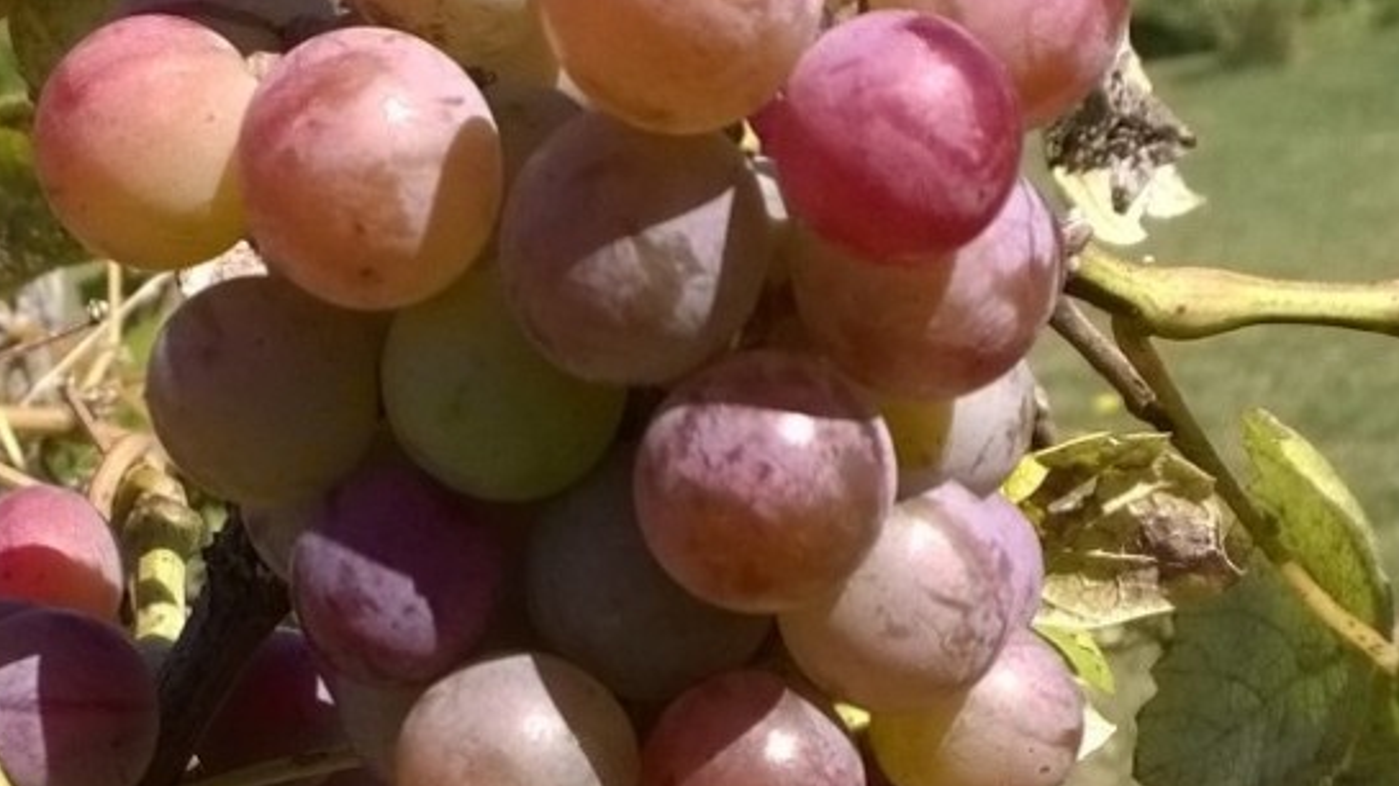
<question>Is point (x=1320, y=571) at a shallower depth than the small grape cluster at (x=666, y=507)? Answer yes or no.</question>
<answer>no</answer>
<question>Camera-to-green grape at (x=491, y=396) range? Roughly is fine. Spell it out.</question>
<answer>twelve inches</answer>
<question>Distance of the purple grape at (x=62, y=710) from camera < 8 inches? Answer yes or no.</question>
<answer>no</answer>
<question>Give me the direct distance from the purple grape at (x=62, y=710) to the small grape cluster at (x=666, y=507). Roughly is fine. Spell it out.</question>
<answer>two inches</answer>
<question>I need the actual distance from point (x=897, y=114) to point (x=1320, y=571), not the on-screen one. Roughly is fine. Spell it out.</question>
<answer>four inches</answer>
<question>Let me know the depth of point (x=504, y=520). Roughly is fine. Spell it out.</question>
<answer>twelve inches</answer>
